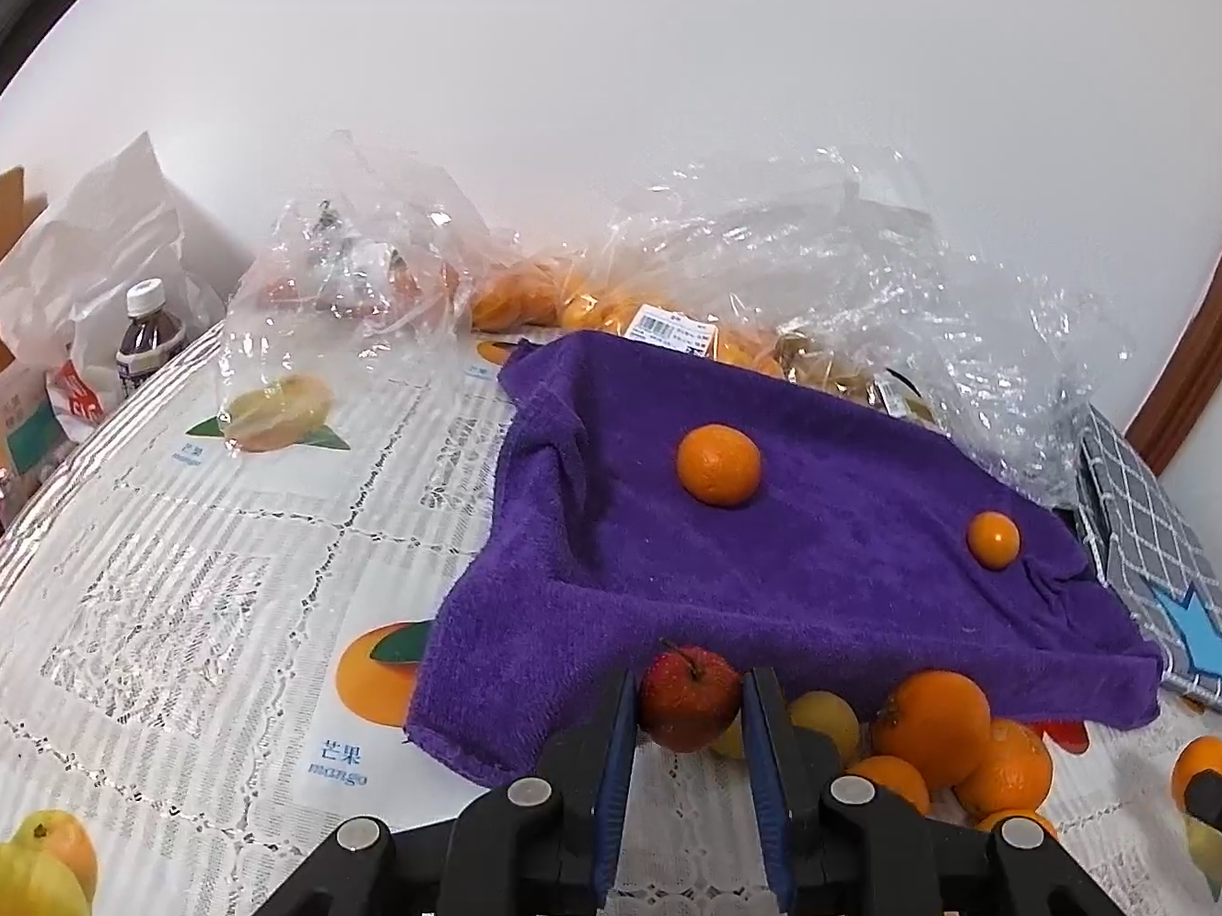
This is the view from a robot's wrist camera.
Prompt: To centre the purple towel located at (842, 580) in the frame, would a left or right pan of the camera help?
Options: left | right
Response: right

Prompt: Suppose the arm on whichever side of the frame is closer handles the orange located at (934, 721). Is that the left-side arm?
Options: yes | no
Response: no

Prompt: Suppose a fan blew on the orange located at (934, 721) from the side that faces away from the centre of the picture. Which way would it get pushed, right or left?
Options: left | right
Response: left

Prompt: In a depth map from this camera where larger values mean farther, would the orange located at (934, 721) have a smaller value than the small red apple-like fruit located at (688, 691)?
Options: yes | no
Response: no

